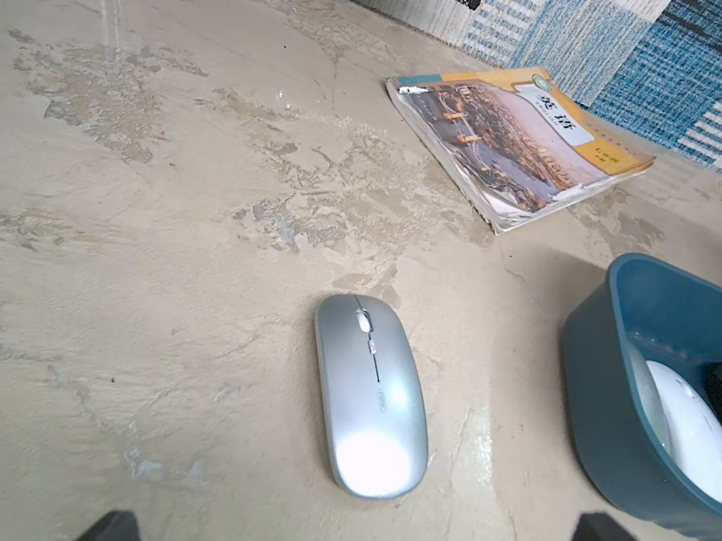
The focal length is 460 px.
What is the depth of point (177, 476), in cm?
20.8
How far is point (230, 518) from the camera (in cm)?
20.6
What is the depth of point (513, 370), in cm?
30.7
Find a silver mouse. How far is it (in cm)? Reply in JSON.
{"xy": [376, 421], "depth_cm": 23.1}
